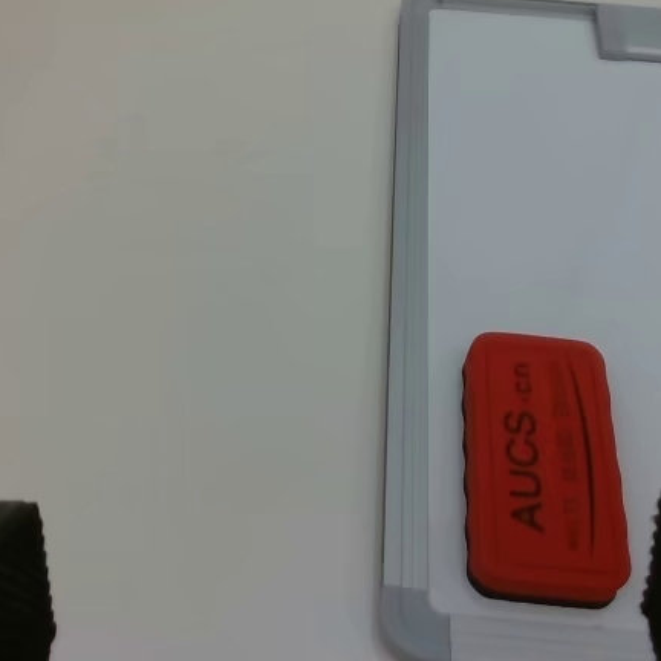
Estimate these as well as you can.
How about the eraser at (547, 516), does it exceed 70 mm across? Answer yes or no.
no

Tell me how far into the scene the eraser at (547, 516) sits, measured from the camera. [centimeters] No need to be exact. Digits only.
32

